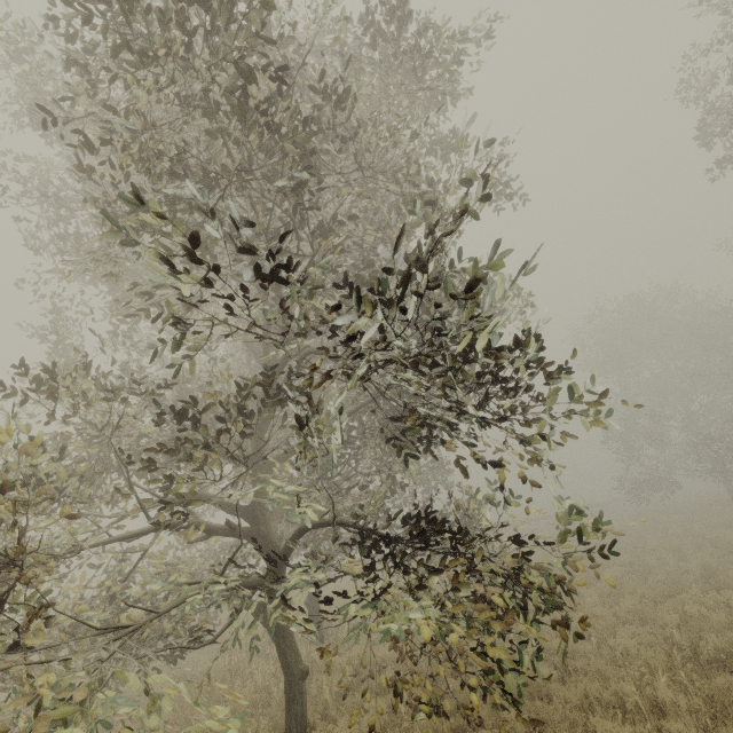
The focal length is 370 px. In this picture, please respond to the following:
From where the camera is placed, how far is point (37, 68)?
6.76 m

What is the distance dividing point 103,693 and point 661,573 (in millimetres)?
16659

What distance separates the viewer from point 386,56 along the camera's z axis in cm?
715

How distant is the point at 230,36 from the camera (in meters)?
3.17

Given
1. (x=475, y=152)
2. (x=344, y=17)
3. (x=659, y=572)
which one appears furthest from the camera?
(x=659, y=572)

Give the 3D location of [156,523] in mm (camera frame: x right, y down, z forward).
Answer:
(-2652, 1987, 4625)

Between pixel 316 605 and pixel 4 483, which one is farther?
pixel 316 605

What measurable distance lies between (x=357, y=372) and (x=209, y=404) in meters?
2.88

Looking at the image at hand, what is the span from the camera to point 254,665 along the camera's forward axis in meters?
9.68

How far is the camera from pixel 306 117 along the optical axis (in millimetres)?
3812

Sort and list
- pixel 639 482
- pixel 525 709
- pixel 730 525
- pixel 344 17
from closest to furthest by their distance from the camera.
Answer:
1. pixel 344 17
2. pixel 525 709
3. pixel 730 525
4. pixel 639 482

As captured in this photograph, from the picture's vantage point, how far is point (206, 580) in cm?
489

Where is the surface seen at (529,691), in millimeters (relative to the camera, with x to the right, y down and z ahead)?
(3095, 6157, 6949)

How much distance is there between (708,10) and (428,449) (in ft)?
40.2

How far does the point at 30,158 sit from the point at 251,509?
11.2 metres

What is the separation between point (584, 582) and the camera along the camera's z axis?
404 cm

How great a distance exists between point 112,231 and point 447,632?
469cm

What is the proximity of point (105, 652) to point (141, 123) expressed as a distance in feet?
20.2

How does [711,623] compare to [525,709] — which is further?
[711,623]

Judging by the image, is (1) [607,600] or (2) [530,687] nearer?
(2) [530,687]

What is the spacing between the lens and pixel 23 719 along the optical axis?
3402 millimetres

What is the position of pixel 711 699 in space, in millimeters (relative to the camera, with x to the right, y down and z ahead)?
(4935, 4755, 5238)

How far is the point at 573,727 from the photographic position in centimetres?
541
